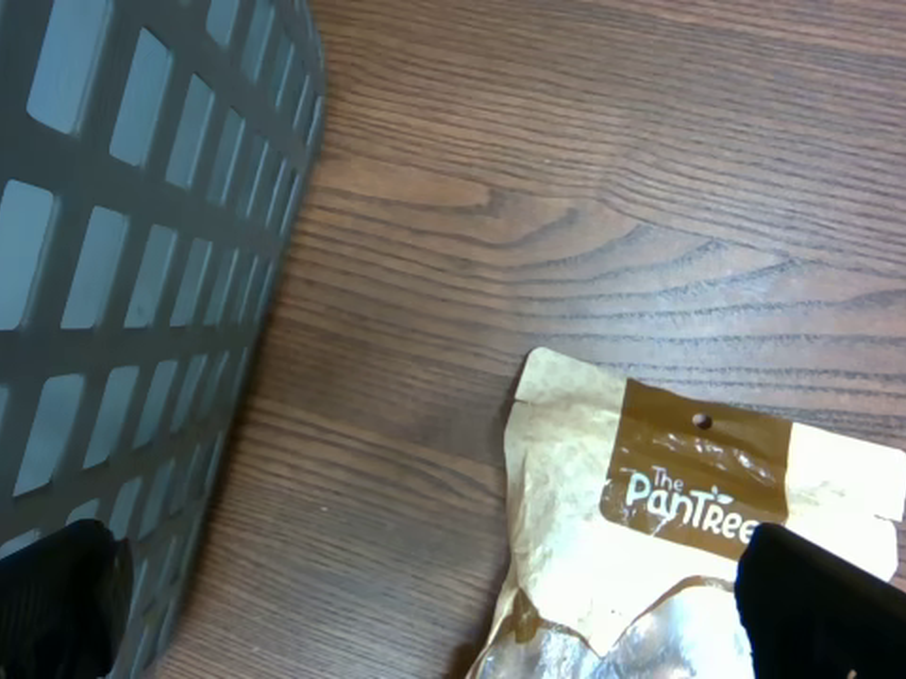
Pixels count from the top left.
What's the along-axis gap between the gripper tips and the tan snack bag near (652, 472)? 127mm.
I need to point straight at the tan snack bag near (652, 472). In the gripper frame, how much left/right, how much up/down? Right by 96mm; down by 83mm.
